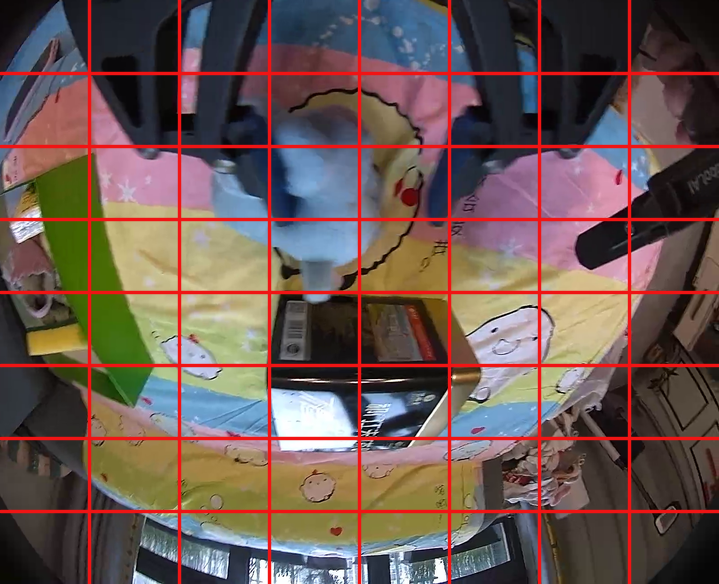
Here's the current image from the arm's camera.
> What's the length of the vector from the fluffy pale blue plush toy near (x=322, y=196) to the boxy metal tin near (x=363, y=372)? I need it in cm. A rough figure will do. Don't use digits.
Eleven centimetres.
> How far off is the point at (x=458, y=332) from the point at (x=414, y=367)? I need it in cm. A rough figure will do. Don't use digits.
Six centimetres.
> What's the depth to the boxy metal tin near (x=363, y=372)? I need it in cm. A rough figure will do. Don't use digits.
Sixteen centimetres.
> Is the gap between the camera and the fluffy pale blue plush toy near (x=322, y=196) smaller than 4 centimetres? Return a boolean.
False
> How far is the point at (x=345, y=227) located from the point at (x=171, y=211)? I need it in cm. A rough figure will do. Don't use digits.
Sixteen centimetres.
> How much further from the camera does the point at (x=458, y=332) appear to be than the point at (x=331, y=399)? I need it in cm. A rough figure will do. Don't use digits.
Four centimetres.
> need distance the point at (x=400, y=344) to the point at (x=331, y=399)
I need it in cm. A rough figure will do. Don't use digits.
Six centimetres.
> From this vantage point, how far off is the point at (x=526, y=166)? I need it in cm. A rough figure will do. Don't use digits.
Sixteen centimetres.
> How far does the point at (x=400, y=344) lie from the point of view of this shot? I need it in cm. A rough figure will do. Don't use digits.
Eighteen centimetres.
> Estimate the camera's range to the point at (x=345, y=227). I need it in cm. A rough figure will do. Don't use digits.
Eleven centimetres.
